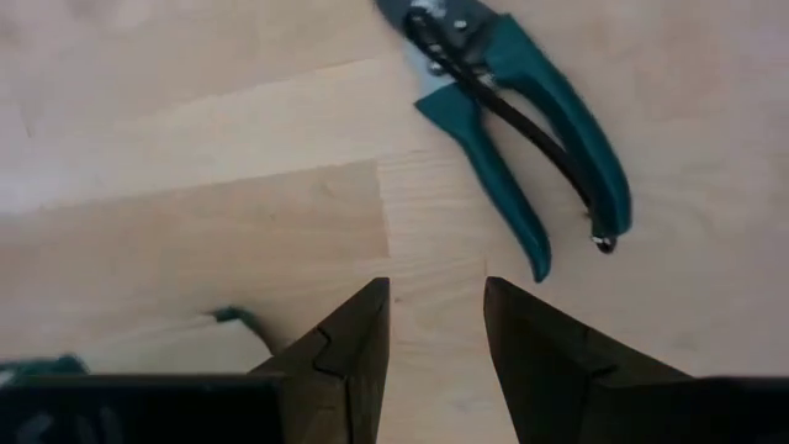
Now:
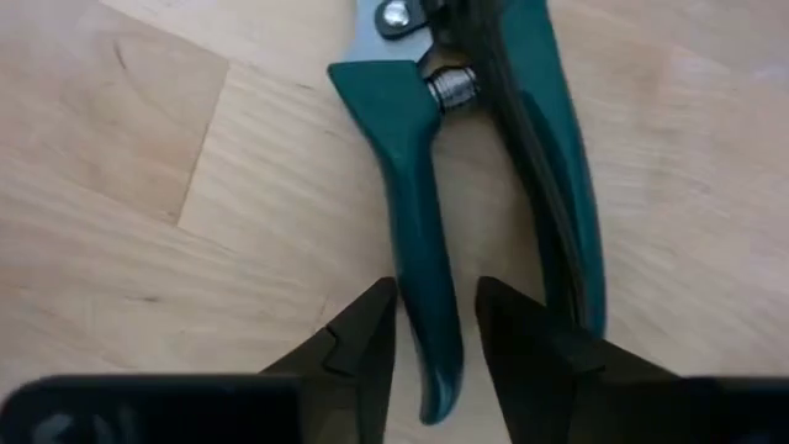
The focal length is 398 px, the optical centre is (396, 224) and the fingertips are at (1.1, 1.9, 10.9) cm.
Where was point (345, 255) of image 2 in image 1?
[482, 225]
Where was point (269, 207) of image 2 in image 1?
[429, 221]
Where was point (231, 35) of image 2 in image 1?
[370, 147]
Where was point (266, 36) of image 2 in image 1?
[386, 137]
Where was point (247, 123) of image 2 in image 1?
[397, 185]
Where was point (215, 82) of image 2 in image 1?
[372, 173]
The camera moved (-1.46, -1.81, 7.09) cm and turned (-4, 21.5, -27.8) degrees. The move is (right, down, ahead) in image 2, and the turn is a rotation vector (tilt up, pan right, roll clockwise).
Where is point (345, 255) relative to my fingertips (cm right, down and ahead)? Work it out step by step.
Match in image 1: (482, 225)
Lens distortion: small
Corrected for the turn = (482, 225) rotated by (4, -21.5, 27.8) degrees = (333, 202)
Parallax in y = 202 - 255 = -53 px
Pixels from centre = 202 - 224 = -22 px
Depth = (focal length * move down - pixels from centre * move ahead) / parallax = (398 * (-1.81) - (-22) * 7.09) / (-53) = (-720.38 - (-155.98)) / (-53) = -564.4 / (-53) = 10.6 cm
Right of the camera = (x - centre x) * depth / focal length = (345 - 396) * 10.6 / 398 = -1.4 cm
Down from the camera = (y - centre y) * depth / focal length = (255 - 224) * 10.6 / 398 = 0.8 cm
Offset = (right, down, depth) - fingertips = (-1.4, 0.8, 10.6) - (1.1, 1.9, 10.9) = (-2.5, -1.1, -0.3) cm
Between the fingers? maybe
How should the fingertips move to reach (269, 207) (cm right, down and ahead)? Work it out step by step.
Match in image 1: (429, 221)
Lens distortion: small
Corrected for the turn = (429, 221) rotated by (4, -21.5, 27.8) degrees = (287, 173)
Parallax in y = 173 - 207 = -34 px
Pixels from centre = 173 - 224 = -51 px
Depth = (focal length * move down - pixels from centre * move ahead) / parallax = (398 * (-1.81) - (-51) * 7.09) / (-34) = (-720.38 - (-361.59)) / (-34) = -358.79 / (-34) = 10.6 cm
Right of the camera = (x - centre x) * depth / focal length = (269 - 396) * 10.6 / 398 = -3.4 cm
Down from the camera = (y - centre y) * depth / focal length = (207 - 224) * 10.6 / 398 = -0.5 cm
Offset = (right, down, depth) - fingertips = (-3.4, -0.5, 10.6) - (1.1, 1.9, 10.9) = (-4.5, -2.4, -0.3) cm
Between the fingers? no
